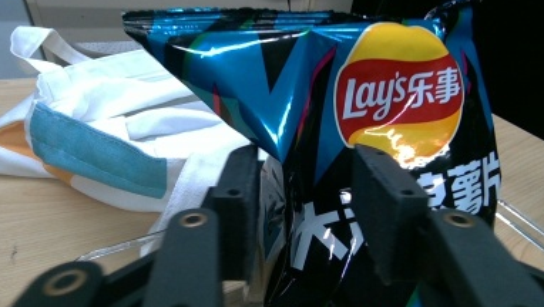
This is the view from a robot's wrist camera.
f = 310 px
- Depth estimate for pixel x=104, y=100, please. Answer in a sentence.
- Pixel x=104, y=100 has a depth from the camera of 318 mm.
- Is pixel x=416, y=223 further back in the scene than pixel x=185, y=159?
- no
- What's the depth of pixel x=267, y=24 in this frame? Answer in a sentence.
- Measured from the camera, pixel x=267, y=24 is 105 mm away.
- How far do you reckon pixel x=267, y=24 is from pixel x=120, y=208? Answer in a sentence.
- A straight line from pixel x=267, y=24 to pixel x=120, y=208 would be 203 mm long.
